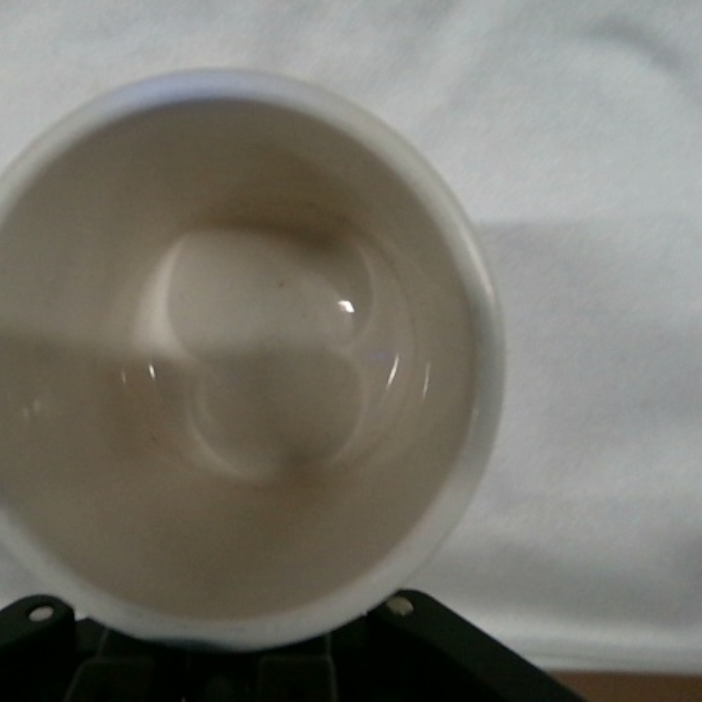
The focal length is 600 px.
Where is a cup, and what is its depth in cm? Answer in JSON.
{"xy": [221, 337], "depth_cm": 18.4}
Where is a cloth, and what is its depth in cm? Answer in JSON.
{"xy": [584, 97], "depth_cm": 20.5}
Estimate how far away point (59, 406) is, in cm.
13.7
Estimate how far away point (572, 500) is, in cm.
20.4
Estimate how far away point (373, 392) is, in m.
0.181
